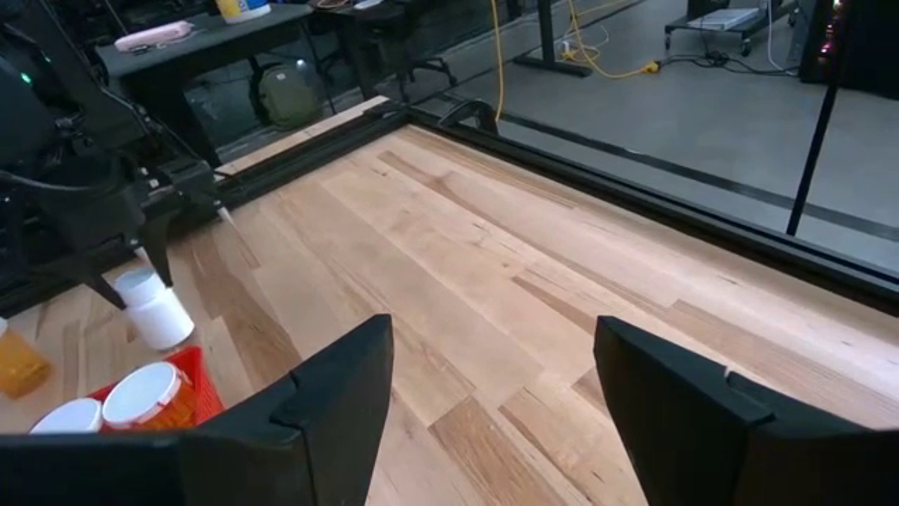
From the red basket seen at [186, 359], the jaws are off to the right as seen in the photo.
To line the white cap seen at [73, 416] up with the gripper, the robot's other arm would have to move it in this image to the right.
